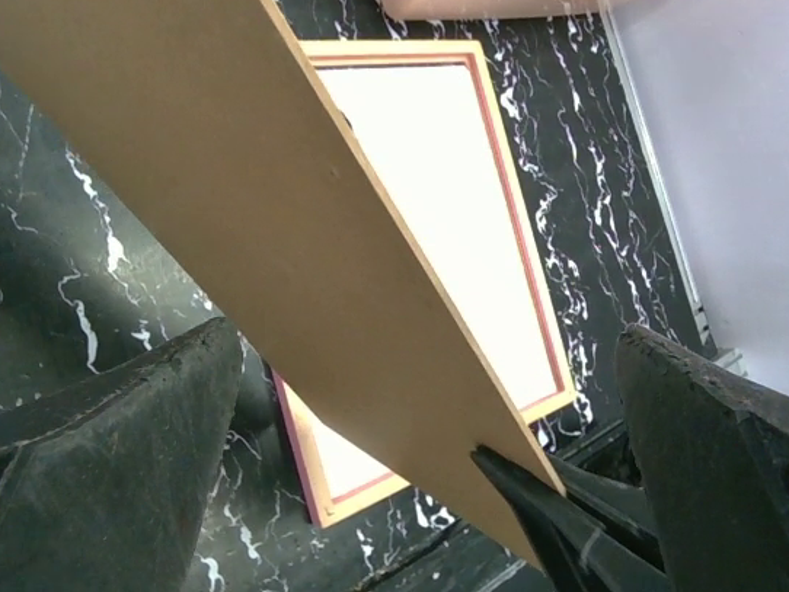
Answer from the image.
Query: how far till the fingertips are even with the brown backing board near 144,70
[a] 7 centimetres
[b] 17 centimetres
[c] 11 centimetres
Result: [c]
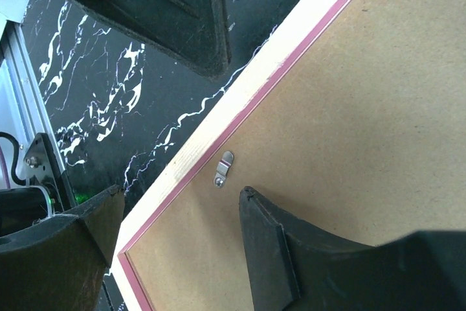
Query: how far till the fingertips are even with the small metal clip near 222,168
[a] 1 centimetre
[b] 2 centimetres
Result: [b]
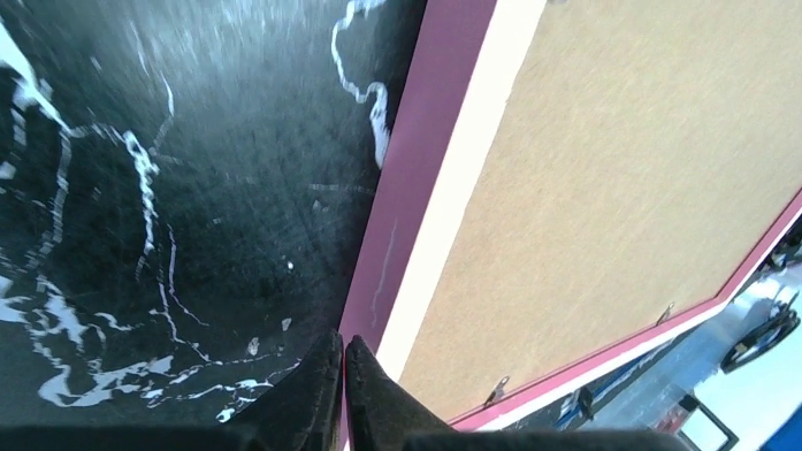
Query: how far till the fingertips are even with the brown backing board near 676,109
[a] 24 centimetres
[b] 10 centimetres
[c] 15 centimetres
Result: [b]
